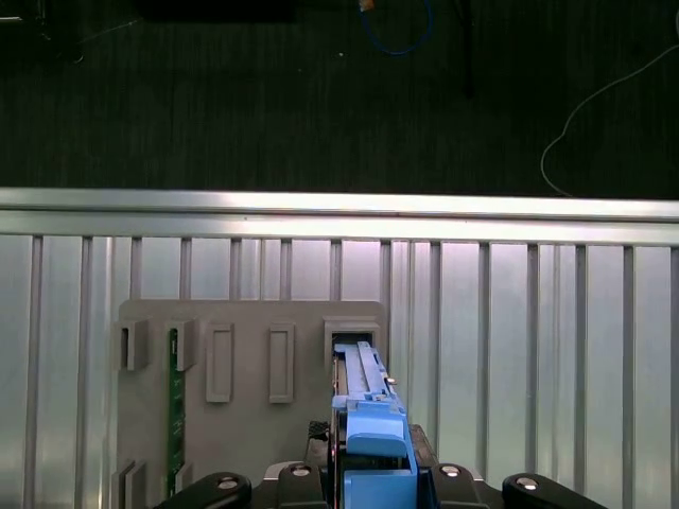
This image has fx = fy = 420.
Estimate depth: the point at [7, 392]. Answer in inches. About 12.9 in from the camera.
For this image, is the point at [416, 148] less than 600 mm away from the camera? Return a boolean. False
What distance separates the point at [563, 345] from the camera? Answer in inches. Approximately 13.3 in.
